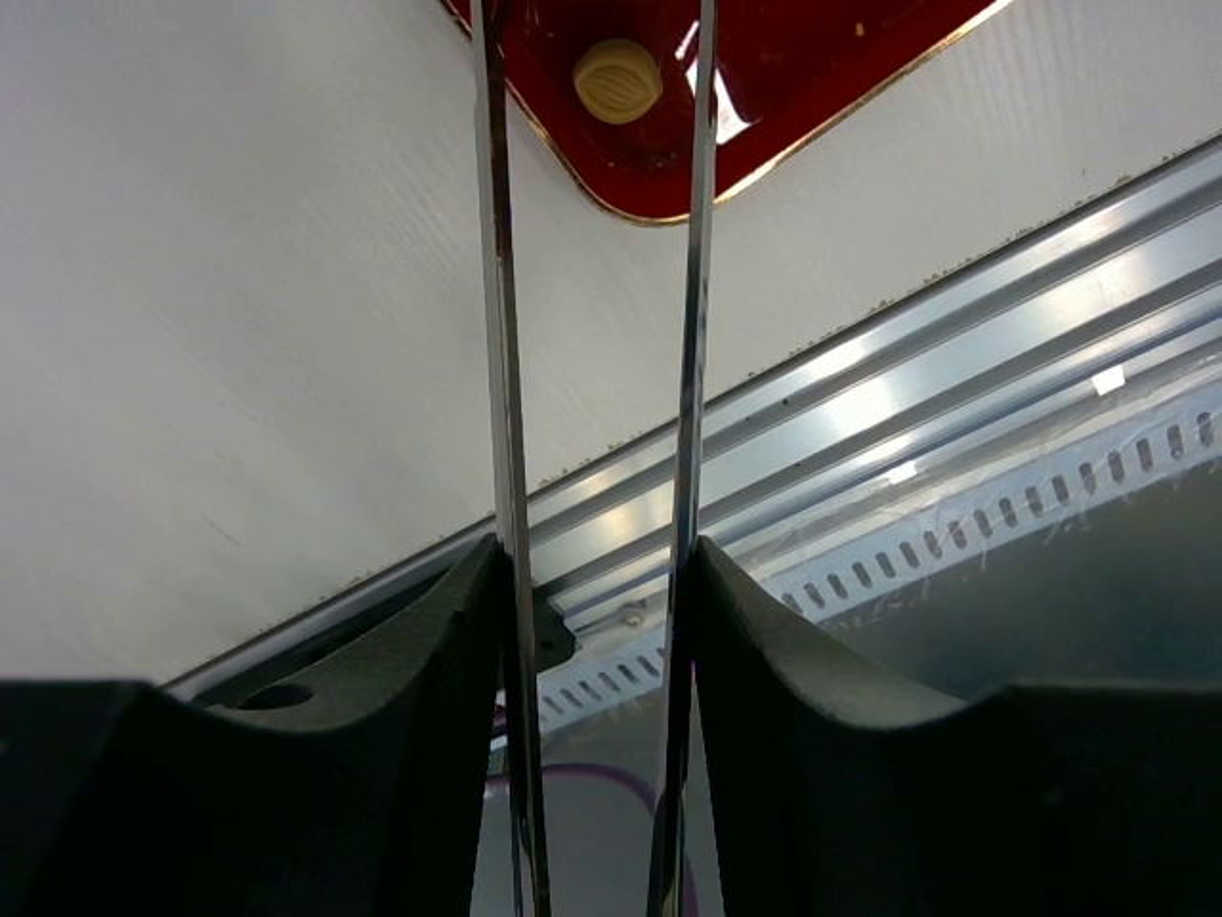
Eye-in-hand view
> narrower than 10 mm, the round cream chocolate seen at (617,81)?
nope
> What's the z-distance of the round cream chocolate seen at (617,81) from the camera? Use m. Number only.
0.205
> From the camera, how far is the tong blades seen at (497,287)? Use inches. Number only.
10.1
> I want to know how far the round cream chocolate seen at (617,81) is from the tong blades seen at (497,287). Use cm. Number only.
8.0
